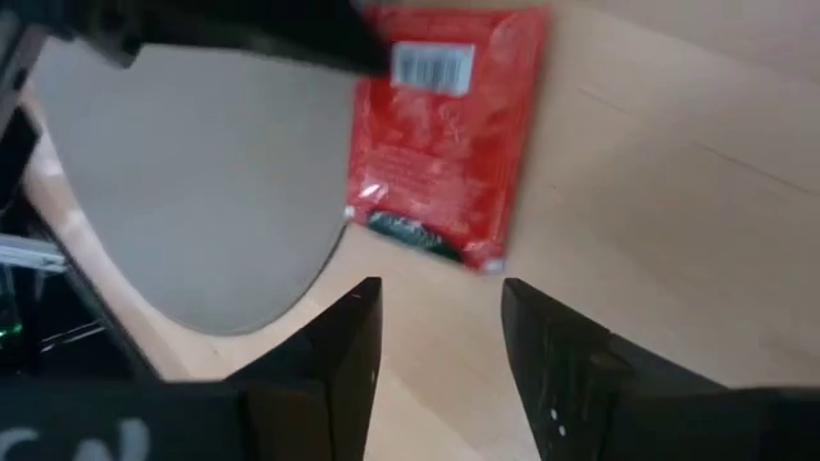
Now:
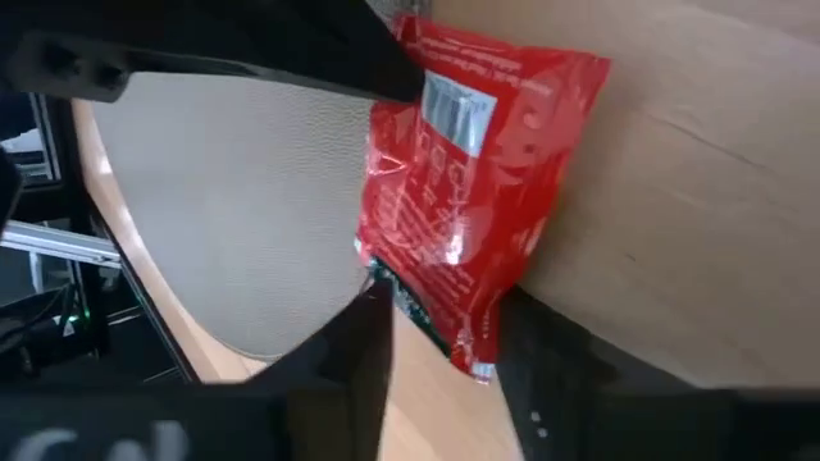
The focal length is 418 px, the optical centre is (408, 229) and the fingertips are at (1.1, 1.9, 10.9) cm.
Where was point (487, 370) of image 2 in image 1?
[498, 266]
